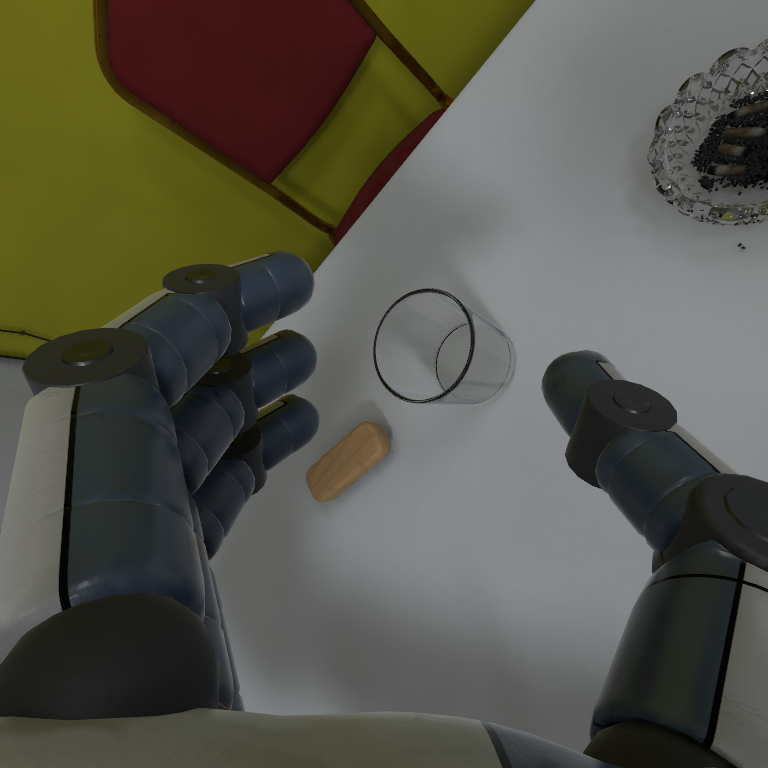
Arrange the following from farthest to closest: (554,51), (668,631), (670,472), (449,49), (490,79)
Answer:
(449,49), (490,79), (554,51), (670,472), (668,631)

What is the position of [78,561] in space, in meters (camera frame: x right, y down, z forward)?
(-0.029, 0.017, 0.044)

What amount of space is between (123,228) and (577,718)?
1.178 m

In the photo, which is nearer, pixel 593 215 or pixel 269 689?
pixel 593 215

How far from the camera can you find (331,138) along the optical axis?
44.37 inches

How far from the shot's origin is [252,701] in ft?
1.669

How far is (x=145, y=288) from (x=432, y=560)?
1116 mm

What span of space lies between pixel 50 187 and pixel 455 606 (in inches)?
41.52

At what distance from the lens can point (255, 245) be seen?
1.274 meters

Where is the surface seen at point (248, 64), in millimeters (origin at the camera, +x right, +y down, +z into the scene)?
(-221, -521, 775)

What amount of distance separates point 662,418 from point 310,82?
915 millimetres

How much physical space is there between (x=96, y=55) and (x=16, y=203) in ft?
1.224

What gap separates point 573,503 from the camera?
13.53 inches

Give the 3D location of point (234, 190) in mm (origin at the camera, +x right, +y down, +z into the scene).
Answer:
(-352, -455, 1116)

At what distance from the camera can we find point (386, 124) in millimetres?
1167

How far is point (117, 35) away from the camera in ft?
2.295

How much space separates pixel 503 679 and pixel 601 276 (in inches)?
12.24

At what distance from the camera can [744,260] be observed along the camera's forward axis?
0.986 feet

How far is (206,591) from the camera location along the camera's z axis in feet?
0.238

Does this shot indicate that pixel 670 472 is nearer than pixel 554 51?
Yes

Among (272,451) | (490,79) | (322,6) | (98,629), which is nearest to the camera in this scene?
(98,629)

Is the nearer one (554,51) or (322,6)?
(554,51)

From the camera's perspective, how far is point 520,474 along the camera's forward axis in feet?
1.208
